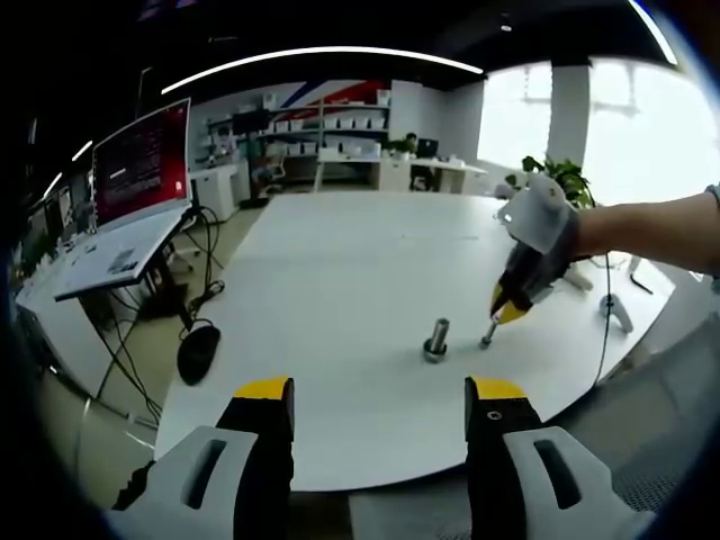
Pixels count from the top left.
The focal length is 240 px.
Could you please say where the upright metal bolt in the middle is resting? The metal bolt is standing on the white table.
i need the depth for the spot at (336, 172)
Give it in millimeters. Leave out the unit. 4612
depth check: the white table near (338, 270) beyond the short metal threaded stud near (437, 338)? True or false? true
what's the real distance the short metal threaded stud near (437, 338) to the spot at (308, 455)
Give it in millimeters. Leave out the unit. 225
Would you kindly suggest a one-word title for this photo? Robotics
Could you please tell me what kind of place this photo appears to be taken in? It appears to be taken in an office or lab-like room.
